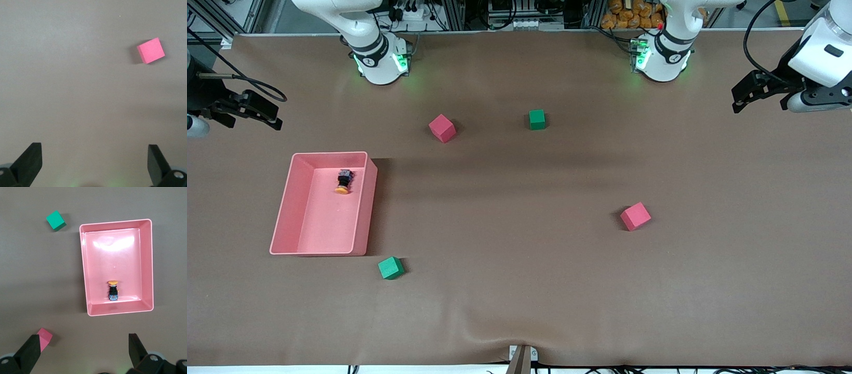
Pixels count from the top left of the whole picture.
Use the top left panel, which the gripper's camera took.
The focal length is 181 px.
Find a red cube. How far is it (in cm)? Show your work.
Pixel: (150, 50)
Edge pixels: (146, 41), (155, 60)
Apparent span = √((155 − 146)² + (60 − 41)²) = 21 px
Physical span ≈ 6.2 cm
Depth = focal length × physical span ÷ apparent span = 181 × 6.2 ÷ 21 = 53.4 cm
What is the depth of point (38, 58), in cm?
61.5
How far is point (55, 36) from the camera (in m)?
0.599
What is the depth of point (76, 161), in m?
0.673
